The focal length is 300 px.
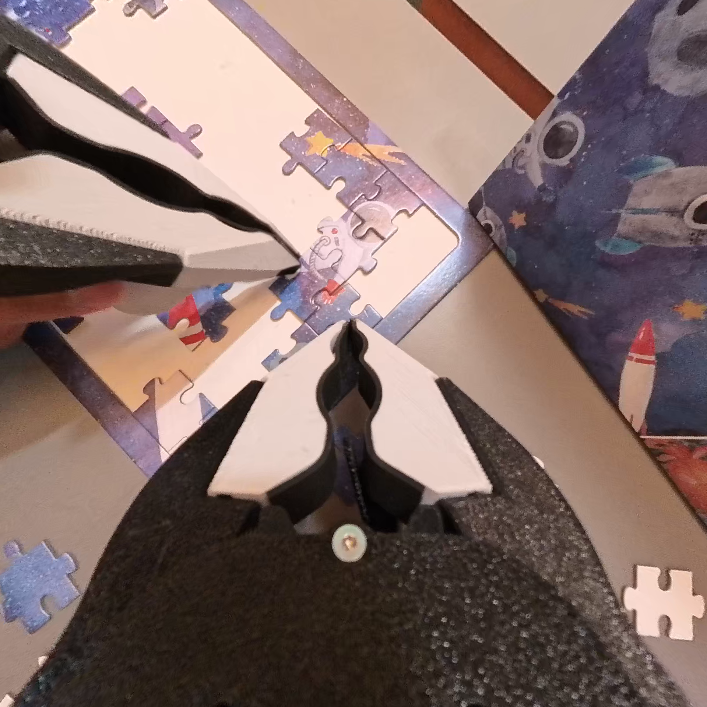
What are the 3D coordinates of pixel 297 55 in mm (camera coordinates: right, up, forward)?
(-33, 173, 172)

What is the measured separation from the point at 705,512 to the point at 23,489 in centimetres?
33.2

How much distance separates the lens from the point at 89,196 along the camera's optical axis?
0.082 m

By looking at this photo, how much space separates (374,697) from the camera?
0.037 m

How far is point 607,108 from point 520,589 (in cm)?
14.4

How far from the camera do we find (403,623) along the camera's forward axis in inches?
1.68

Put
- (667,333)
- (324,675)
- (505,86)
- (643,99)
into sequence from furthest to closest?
(505,86) > (667,333) > (643,99) > (324,675)

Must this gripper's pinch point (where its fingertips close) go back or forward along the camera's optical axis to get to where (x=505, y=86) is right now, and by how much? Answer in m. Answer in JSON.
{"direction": "forward", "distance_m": 0.022}

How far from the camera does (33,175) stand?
0.244 feet

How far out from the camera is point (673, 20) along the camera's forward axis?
8.2 centimetres

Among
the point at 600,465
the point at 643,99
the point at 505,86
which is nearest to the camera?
the point at 643,99

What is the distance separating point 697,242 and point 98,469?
0.264 meters

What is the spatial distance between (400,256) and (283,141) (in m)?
0.093

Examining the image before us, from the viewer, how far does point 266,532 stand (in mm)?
56

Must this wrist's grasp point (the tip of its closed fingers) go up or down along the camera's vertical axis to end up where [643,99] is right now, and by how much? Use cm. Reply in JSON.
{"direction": "up", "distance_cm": 6.4}

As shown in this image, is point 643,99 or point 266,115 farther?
point 266,115

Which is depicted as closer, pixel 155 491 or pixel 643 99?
pixel 155 491

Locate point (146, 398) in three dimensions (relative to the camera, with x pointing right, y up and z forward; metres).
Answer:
(-0.106, -0.023, 0.151)

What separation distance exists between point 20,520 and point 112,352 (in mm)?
89

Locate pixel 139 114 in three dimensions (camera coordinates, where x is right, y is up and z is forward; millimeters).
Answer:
(-78, 87, 108)

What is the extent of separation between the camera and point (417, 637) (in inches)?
1.63

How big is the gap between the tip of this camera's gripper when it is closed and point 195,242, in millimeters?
77

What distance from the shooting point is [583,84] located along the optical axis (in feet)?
0.335

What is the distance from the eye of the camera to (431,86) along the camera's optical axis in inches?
6.77

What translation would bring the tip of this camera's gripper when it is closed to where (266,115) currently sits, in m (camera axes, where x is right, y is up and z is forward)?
(-0.049, 0.120, 0.016)

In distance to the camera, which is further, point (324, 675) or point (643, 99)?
point (643, 99)

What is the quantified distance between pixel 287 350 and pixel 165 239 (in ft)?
0.247
